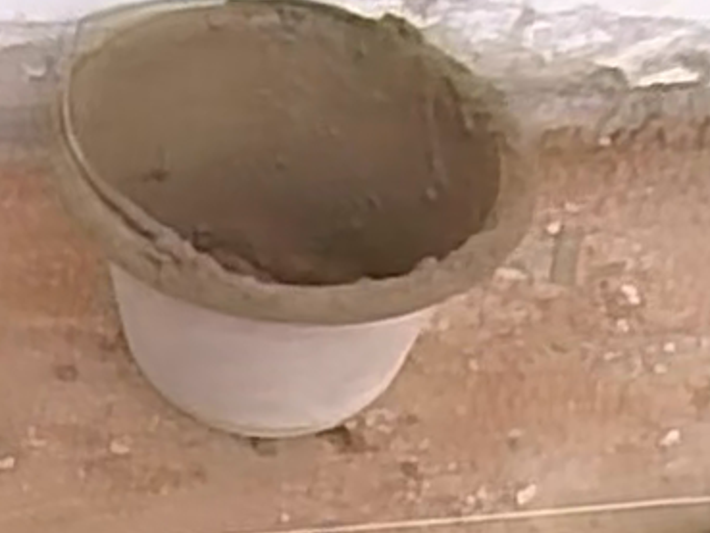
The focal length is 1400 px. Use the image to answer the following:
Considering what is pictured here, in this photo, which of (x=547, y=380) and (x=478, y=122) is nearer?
(x=478, y=122)

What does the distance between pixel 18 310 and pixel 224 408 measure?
0.176 meters

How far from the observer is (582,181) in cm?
108.0

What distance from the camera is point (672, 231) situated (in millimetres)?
1041

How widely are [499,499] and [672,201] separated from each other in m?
0.349

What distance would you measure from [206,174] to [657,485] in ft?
1.122

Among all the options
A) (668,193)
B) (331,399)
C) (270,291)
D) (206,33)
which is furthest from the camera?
(668,193)

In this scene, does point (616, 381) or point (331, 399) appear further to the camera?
point (616, 381)

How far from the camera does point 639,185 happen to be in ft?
3.537

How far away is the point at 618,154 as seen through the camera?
1.109 meters

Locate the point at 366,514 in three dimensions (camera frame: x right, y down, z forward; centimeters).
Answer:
(0.6, 14.0, 79.3)

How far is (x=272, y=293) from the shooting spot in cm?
66.6

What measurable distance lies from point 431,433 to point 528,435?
0.199 ft

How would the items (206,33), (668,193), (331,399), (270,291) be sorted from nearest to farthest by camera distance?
1. (270,291)
2. (331,399)
3. (206,33)
4. (668,193)

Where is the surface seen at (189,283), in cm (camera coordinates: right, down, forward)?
(-7.9, 0.8, 66.3)

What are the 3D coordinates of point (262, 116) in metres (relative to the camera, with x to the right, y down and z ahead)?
(-0.059, -0.095, 0.881)

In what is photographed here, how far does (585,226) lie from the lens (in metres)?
1.028

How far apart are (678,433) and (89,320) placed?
14.58 inches

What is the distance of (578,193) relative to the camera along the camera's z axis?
1.056 metres

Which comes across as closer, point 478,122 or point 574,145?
point 478,122

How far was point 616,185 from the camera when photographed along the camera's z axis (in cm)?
107.5

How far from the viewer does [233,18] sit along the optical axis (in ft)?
2.786

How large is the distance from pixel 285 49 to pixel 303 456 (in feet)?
0.813
